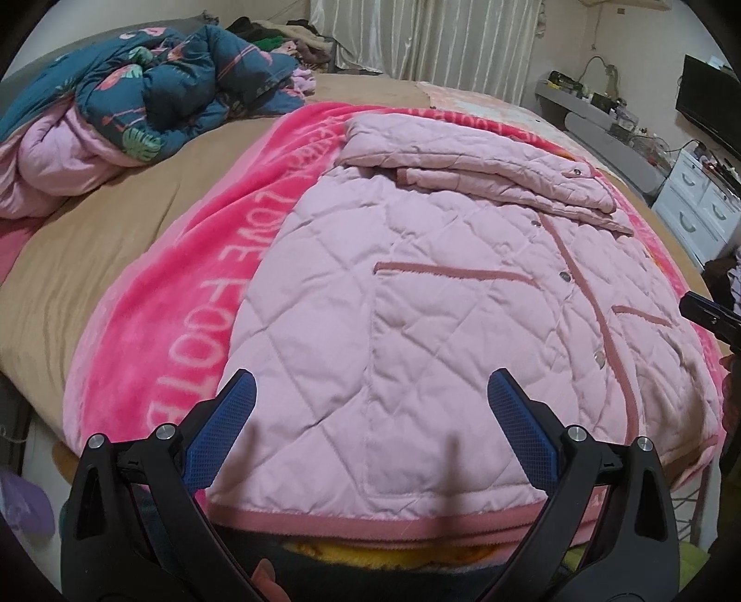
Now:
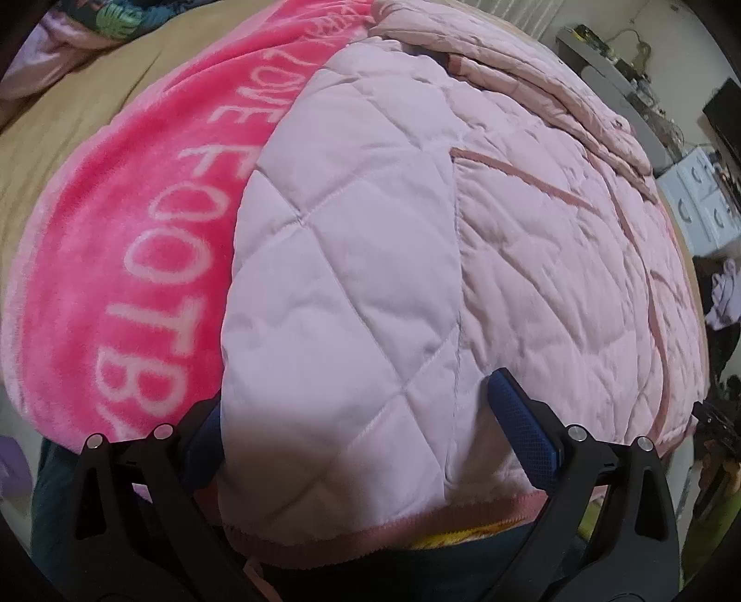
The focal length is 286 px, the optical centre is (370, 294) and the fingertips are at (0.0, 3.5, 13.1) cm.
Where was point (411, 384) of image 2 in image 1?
[325, 421]
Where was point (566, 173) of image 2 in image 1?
[498, 249]
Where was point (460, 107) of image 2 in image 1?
[394, 222]
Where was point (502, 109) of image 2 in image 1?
[441, 208]
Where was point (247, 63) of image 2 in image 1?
[243, 206]
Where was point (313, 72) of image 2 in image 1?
[288, 213]
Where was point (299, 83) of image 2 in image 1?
[281, 222]
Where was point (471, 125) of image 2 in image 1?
[403, 236]
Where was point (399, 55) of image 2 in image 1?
[352, 185]
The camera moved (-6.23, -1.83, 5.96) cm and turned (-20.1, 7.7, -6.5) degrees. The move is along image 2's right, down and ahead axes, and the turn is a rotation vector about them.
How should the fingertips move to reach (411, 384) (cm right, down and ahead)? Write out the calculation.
In image 1: (325, 421)
Lens distortion: small
With the camera's turn undone = (325, 421) rotated by (20.1, -7.7, 6.5) degrees = (282, 308)
Disparity in x = 282 - 411 = -129 px
Pixels from centre = 282 - 370 = -88 px
Depth = (focal length * move right - pixels from centre * move ahead) / disparity = (286 * (-6.23) - (-88) * 5.96) / (-129) = (-1781.78 - (-524.48)) / (-129) = -1257.3 / (-129) = 9.7 cm
Right of the camera: about 1.5 cm
Down from the camera: about 3.2 cm
From the fingertips = (right, down, depth) - fingertips = (1.5, 3.2, 9.7) - (0.0, 3.5, 13.1) = (1.5, -0.3, -3.4) cm
Would the fingertips close on that exact spot? maybe
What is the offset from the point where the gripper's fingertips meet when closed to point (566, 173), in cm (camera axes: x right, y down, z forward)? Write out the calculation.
In image 1: (498, 249)
Lens distortion: too large to triangulate
Depth: about 17.8 cm
Right of the camera: about 16.1 cm
Down from the camera: about -10.0 cm
From the fingertips = (right, down, depth) - fingertips = (16.1, -10.0, 17.8) - (0.0, 3.5, 13.1) = (16.1, -13.5, 4.7) cm
Would the fingertips close on that exact spot? no
